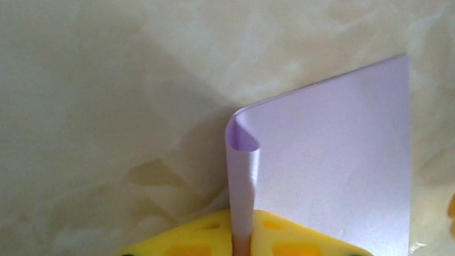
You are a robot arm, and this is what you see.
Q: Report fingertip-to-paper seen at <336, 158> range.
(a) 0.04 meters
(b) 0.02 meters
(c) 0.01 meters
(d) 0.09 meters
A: a
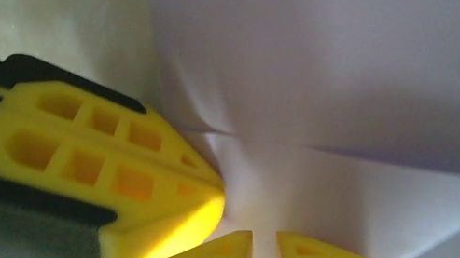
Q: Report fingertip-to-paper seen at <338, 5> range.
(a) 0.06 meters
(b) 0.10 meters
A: a
